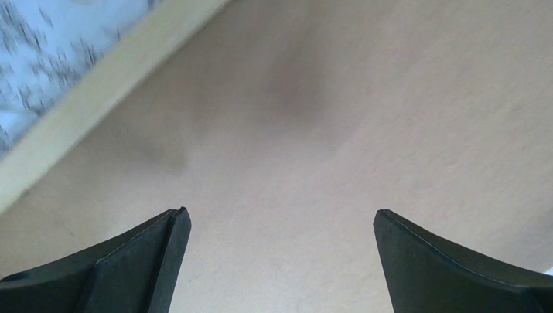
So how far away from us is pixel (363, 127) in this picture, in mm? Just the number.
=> 180
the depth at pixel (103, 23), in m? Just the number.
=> 0.138
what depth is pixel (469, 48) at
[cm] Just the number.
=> 17.2
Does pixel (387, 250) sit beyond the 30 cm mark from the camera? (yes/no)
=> No
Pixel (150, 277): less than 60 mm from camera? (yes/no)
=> No
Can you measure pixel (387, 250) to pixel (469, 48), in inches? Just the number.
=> 4.7
